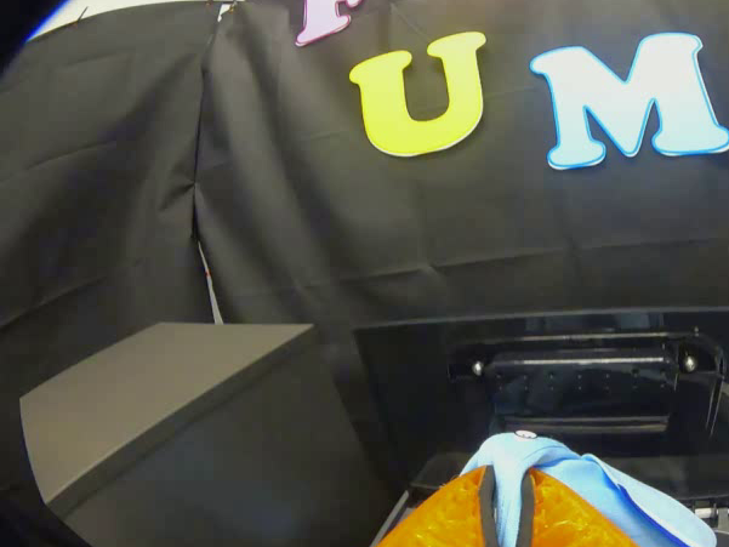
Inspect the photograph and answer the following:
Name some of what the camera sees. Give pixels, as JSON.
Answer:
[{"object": "dark grey box-shaped cabinet", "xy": [178, 429]}, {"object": "light blue garment", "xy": [632, 503]}]

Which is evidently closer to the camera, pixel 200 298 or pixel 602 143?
pixel 602 143

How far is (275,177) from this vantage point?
3.153 feet

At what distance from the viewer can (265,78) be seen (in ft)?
3.149

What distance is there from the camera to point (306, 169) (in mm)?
933

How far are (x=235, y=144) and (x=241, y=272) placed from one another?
0.381 m

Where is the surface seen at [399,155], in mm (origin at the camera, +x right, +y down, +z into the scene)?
(60, -293, 839)

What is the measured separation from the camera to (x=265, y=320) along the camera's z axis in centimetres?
101.4

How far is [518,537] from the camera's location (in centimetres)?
7.4

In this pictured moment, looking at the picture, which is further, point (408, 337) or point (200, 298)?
point (200, 298)

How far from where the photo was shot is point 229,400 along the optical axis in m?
0.293

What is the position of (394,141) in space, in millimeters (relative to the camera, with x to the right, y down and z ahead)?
(46, -332, 839)

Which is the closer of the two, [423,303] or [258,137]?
[423,303]

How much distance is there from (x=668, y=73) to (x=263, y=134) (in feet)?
3.029

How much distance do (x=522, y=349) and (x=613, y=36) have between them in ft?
2.470

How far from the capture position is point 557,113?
63.8 cm

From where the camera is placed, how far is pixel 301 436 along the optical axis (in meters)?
0.346

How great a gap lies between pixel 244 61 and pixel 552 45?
33.18 inches
